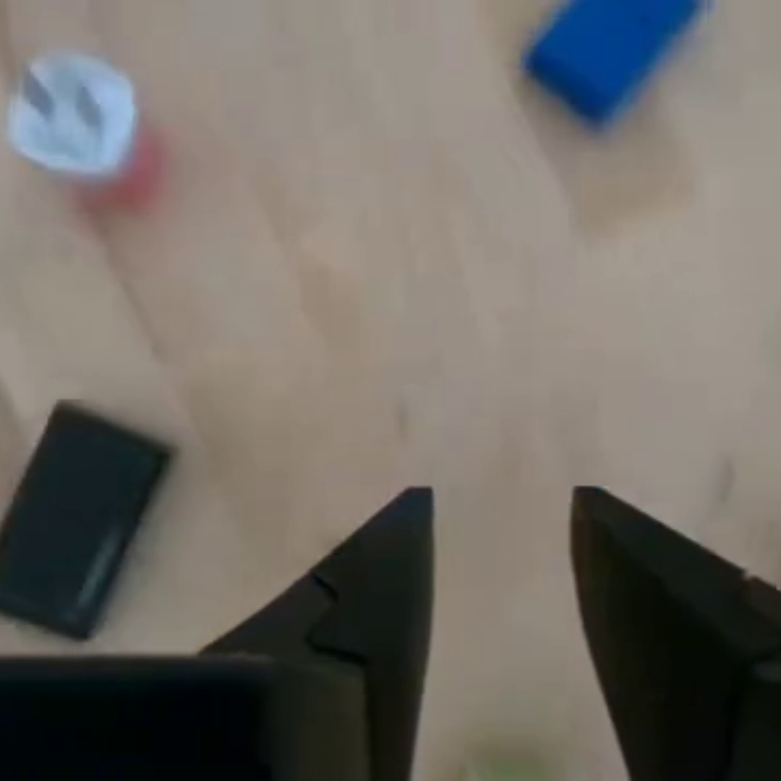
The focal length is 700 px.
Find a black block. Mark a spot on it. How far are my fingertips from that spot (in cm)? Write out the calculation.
Where the fingertips would meet: pixel (501, 512), depth ≈ 10.9 cm
Black block: pixel (72, 521), depth ≈ 19.9 cm
Forward = object depth − fingertip depth = 19.9 − 10.9 = 9.0 cm
Right of the fingertips ≈ -11.3 cm
Down from the fingertips ≈ 1.8 cm
Total distance = √(forward² + right² + down²) = √(9.0² + (-11.3)² + 1.8²) = 14.6 cm
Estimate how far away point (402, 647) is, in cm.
7.3
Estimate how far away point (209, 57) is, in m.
0.225
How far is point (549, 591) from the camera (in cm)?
23.6
